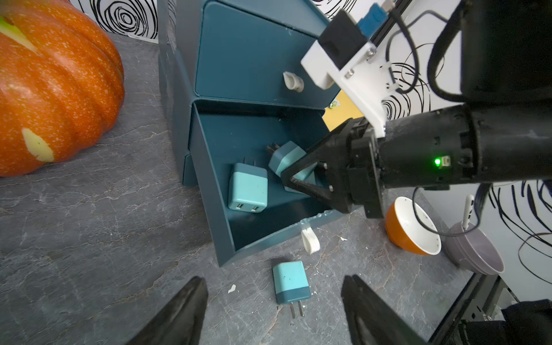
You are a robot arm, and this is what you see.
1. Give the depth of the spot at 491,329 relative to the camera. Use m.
Looks like 0.322 metres.
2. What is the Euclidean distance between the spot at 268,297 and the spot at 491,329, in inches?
15.3 inches
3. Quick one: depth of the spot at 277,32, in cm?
Close to 16.1 centimetres.
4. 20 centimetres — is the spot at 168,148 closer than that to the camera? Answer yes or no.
No.
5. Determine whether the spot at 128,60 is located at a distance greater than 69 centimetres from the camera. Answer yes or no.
No.
